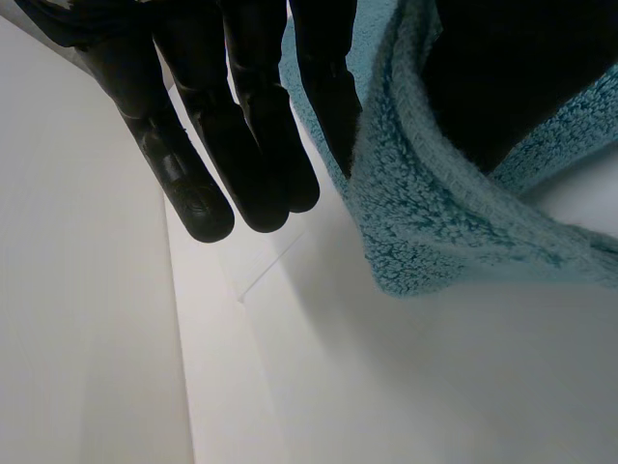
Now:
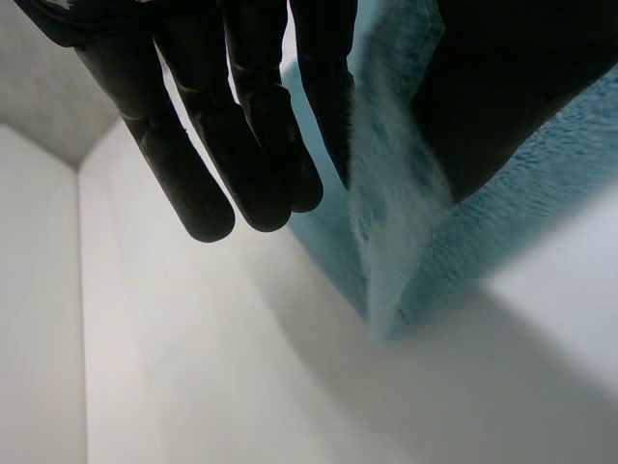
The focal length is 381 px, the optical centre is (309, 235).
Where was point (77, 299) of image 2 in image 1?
[163, 229]
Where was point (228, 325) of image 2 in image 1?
[323, 233]
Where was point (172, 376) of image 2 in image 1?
[264, 290]
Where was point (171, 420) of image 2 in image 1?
[266, 333]
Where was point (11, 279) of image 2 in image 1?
[103, 208]
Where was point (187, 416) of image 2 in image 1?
[284, 327]
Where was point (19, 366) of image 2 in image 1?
[117, 285]
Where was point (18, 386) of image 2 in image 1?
[118, 302]
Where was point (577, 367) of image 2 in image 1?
out of view
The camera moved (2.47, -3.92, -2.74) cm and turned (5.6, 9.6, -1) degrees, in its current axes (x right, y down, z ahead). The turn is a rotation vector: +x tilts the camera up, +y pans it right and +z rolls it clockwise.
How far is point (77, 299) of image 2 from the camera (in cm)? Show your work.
Same point in image 1: (163, 229)
Lens distortion: small
With the camera's turn undone = (163, 229) rotated by (-5.6, -9.6, 1) degrees = (83, 264)
Parallax in y = 264 − 299 = -35 px
Pixels from centre = 264 − 235 = 29 px
Depth = (focal length × move down − pixels from centre × move ahead) ÷ parallax = (381 × (-3.92) − 29 × (-2.74)) ÷ (-35) = (-1493.52 − (-79.46)) ÷ (-35) = -1414.06 ÷ (-35) = 40.4 cm
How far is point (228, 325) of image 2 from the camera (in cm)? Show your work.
Same point in image 1: (323, 233)
Lens distortion: small
With the camera's turn undone = (323, 233) rotated by (-5.6, -9.6, 1) degrees = (258, 270)
Parallax in y = 270 − 325 = -55 px
Pixels from centre = 270 − 235 = 35 px
Depth = (focal length × move down − pixels from centre × move ahead) ÷ parallax = (381 × (-3.92) − 35 × (-2.74)) ÷ (-55) = (-1493.52 − (-95.9)) ÷ (-55) = -1397.62 ÷ (-55) = 25.4 cm
